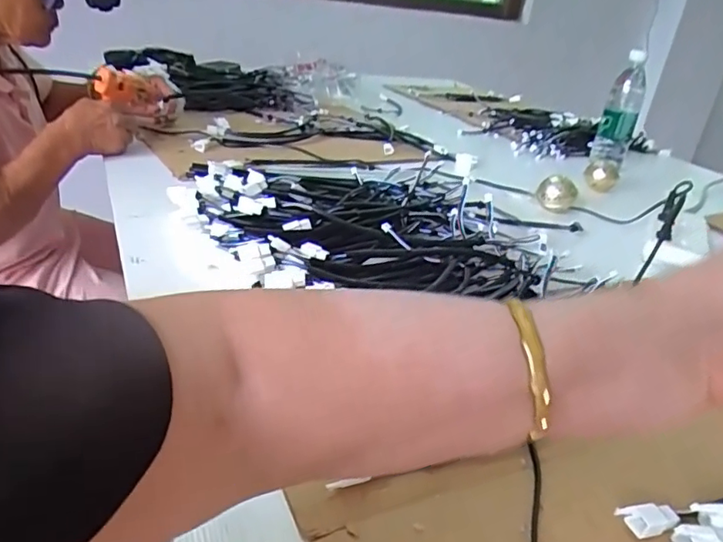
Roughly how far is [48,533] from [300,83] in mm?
1408

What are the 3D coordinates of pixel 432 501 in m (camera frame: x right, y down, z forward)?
(0.043, 0.140, 0.336)

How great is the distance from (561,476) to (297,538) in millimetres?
177

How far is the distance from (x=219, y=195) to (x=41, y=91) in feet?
1.995

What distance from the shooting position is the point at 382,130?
1142mm

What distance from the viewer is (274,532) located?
30.5 centimetres

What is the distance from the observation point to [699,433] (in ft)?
1.276

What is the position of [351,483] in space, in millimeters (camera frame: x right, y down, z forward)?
(-6, 129, 337)

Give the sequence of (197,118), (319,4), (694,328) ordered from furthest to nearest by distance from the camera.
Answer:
(319,4) → (197,118) → (694,328)

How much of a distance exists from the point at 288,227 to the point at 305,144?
45.5 centimetres

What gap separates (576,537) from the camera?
1.065ft

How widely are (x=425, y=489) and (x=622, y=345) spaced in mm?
180

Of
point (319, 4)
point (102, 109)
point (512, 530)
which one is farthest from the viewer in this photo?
point (319, 4)

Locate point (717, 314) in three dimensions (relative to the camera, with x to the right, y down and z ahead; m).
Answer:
(0.137, 0.017, 0.213)

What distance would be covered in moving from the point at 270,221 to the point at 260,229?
0.106 ft

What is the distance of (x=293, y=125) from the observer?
1131mm

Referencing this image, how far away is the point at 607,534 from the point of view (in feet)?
1.084

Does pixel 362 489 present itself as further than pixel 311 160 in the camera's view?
No

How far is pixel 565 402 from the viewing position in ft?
0.713

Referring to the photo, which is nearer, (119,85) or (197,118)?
(119,85)

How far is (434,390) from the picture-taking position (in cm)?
20.9

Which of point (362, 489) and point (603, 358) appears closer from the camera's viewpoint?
point (603, 358)

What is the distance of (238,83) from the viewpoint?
51.85 inches
